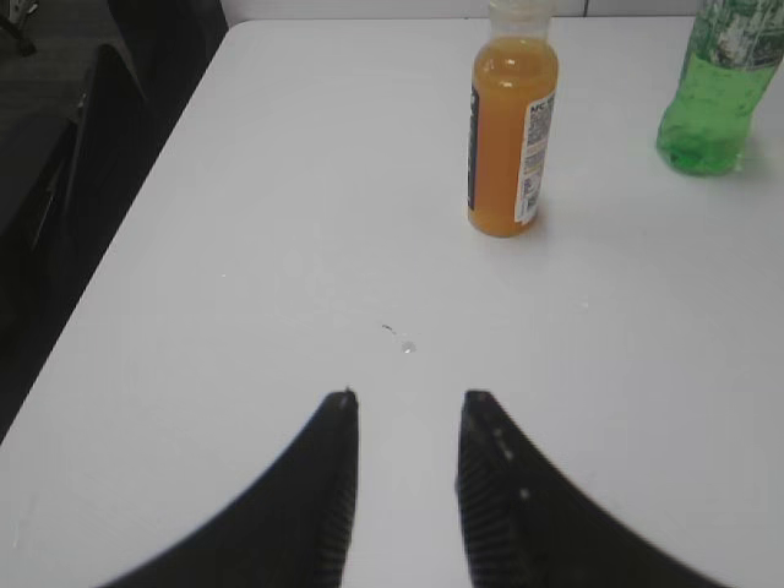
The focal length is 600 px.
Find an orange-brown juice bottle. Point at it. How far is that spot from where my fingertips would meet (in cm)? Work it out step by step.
Where the fingertips would meet: at (406, 438), depth ≈ 12.0 cm
Orange-brown juice bottle: at (513, 129), depth ≈ 36.6 cm
Forward = object depth - fingertip depth = 36.6 - 12.0 = 24.6 cm
Right of the fingertips ≈ 7.0 cm
Down from the fingertips ≈ -12.2 cm
Distance = √(forward² + right² + down²) = √(24.6² + 7.0² + (-12.2)²) = 28.3 cm
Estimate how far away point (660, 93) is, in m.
0.543
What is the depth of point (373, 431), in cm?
36.3
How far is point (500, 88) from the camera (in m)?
0.348
